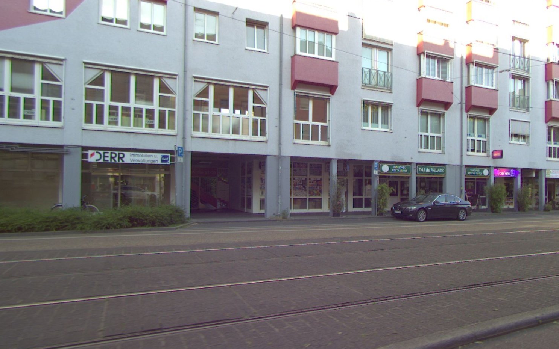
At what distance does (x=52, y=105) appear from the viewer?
50.8ft

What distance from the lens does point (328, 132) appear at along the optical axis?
20.0 meters

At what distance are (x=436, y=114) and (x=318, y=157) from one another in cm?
820

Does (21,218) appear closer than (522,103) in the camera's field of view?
Yes

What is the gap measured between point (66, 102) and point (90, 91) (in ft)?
13.4

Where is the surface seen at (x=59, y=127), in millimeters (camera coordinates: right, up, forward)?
(-8751, 1792, 15252)

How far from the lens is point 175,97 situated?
17.0 m

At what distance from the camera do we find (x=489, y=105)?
24.2 metres

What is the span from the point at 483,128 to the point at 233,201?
1774cm

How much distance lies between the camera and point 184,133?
1712cm

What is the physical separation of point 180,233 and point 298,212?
10020 millimetres

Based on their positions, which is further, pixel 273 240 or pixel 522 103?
pixel 522 103

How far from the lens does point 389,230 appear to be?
1269 centimetres

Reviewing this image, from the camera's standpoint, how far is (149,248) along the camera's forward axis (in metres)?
8.74

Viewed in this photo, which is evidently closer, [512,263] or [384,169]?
[512,263]

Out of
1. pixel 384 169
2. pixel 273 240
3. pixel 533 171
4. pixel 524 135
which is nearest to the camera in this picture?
pixel 273 240

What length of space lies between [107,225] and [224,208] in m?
12.5

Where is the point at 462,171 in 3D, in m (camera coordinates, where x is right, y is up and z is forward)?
(12.04, 0.21, 23.85)

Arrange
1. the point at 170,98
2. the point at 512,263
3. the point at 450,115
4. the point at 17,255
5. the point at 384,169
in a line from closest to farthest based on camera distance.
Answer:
the point at 512,263
the point at 17,255
the point at 170,98
the point at 384,169
the point at 450,115

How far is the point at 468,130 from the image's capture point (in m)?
24.5

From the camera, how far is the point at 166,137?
55.2 feet

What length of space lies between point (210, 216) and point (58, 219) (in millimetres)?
7175

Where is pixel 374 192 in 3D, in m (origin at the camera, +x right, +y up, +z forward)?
(5.38, -1.01, 20.76)
